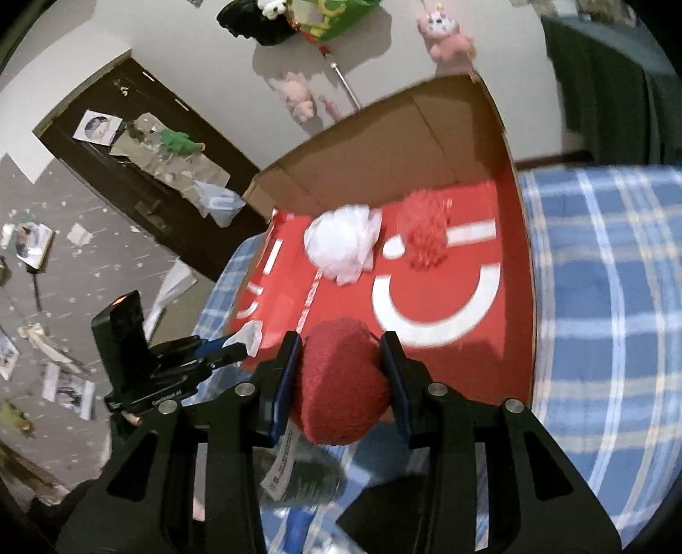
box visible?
yes
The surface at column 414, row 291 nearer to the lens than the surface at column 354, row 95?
yes
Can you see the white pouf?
yes
